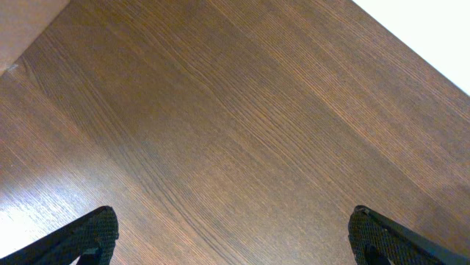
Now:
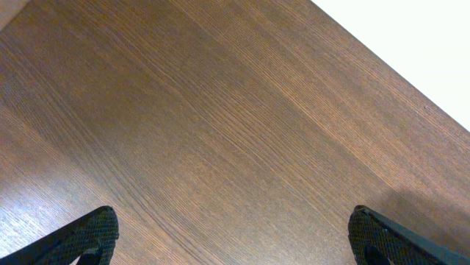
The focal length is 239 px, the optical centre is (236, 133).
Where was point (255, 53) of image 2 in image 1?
[287, 50]
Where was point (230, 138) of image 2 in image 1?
[259, 136]
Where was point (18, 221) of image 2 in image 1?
[56, 206]
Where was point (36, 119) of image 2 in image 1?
[74, 111]
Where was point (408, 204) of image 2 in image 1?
[447, 214]
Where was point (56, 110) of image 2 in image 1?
[92, 102]
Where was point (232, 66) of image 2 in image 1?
[263, 63]
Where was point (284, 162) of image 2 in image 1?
[313, 163]
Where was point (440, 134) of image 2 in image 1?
out of view
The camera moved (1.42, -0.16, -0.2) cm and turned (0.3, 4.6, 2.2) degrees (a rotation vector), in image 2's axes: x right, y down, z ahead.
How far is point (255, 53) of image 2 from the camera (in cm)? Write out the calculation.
Match in image 1: (287, 50)
Lens distortion: small
Without the rotation = (287, 50) rotated by (-0.3, -4.6, -2.2) degrees = (264, 51)
Parallax in x = 264 - 255 = 9 px, too small to triangulate
Depth by eye ≈ 37.0 cm
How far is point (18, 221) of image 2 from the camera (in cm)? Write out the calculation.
Match in image 1: (56, 206)
Lens distortion: small
Without the rotation = (56, 206) rotated by (-0.3, -4.6, -2.2) degrees = (27, 220)
Parallax in x = 27 - 18 = 9 px, too small to triangulate
Depth by eye ≈ 33.7 cm
